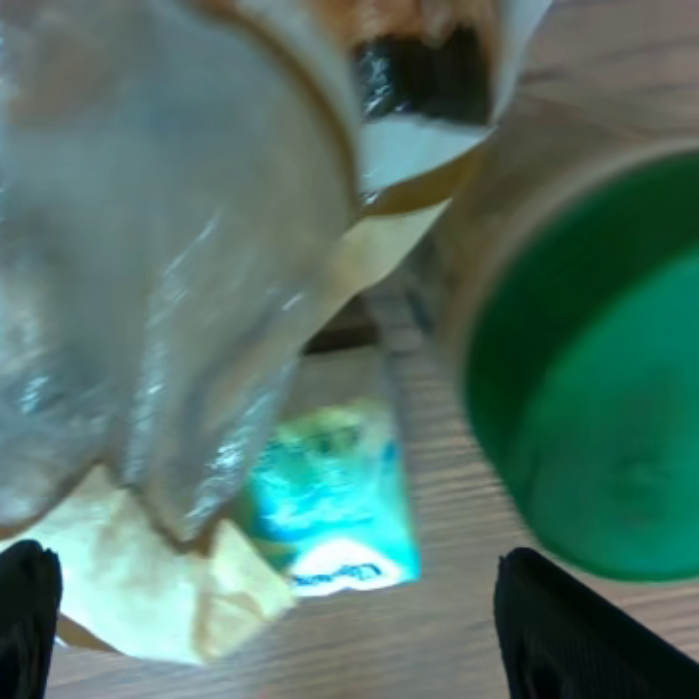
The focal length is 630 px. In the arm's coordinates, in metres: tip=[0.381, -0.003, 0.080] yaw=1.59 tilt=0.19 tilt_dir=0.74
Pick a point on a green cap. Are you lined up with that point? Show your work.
Green cap: at (692, 377)
Where the gripper would land: (252, 308)
Error right in the picture ~ 0.053 m
Error up in the picture ~ 0.034 m (as if seen from straight overhead; perspective puts the point's pixel below the landing spot)
Picture right, in the arm's axes = (cos(yaw), sin(yaw)) = (cos(1.59), sin(1.59)) = (-0.019, 1.000)
Picture up, in the arm's axes = (-sin(yaw), cos(yaw)) = (-1.000, -0.019)
Move = error right * picture right + error up * picture up = 0.053 * (-0.019, 1.000) + 0.034 * (-1.000, -0.019) = (-0.035, 0.052) m
Goal = tip + move = (0.381, -0.003) + (-0.035, 0.052) = (0.346, 0.049) m
Distance to move = sqrt((-0.035)**2 + 0.052**2) = 0.063 m
Lined up (within 0.02 m)? 0.063 >= 0.02, so no
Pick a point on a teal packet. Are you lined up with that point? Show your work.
Teal packet: at (325, 521)
Where the gripper would land: (252, 308)
Error right in the picture ~ 0.016 m
Error up in the picture ~ -0.050 m
Picture right, in the arm's axes = (cos(yaw), sin(yaw)) = (cos(1.59), sin(1.59)) = (-0.019, 1.000)
Picture up, in the arm's axes = (-sin(yaw), cos(yaw)) = (-1.000, -0.019)
Move = error right * picture right + error up * picture up = 0.016 * (-0.019, 1.000) + (-0.050) * (-1.000, -0.019) = (0.050, 0.017) m
Goal = tip + move = (0.381, -0.003) + (0.050, 0.017) = (0.431, 0.014) m
Distance to move = sqrt(0.050**2 + 0.017**2) = 0.053 m
Lined up (within 0.02 m)? 0.053 >= 0.02, so no
